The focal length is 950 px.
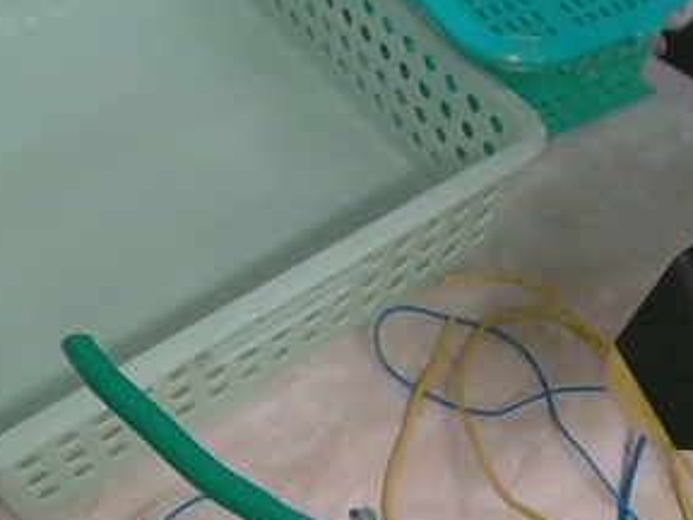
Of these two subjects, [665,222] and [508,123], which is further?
[665,222]

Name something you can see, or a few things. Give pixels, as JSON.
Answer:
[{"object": "green cable", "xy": [227, 492]}]

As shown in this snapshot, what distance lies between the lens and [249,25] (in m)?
0.527

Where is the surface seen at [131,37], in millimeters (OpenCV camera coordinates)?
(-116, -119, 521)

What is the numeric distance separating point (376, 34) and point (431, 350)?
14.9 cm

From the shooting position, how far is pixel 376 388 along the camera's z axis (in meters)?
0.400

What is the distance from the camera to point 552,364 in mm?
408

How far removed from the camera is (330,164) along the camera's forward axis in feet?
1.541

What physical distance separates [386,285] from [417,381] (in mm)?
43

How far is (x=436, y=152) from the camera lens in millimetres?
444

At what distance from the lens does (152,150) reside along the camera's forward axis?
47.4cm

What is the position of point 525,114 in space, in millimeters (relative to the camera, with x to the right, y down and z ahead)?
(71, -57, 381)

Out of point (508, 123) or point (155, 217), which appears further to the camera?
point (155, 217)

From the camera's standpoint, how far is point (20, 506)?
1.129 feet

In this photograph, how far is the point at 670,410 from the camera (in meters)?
0.270

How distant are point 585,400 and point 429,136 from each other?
0.140m

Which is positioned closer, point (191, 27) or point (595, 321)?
point (595, 321)

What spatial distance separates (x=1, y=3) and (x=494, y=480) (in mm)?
376
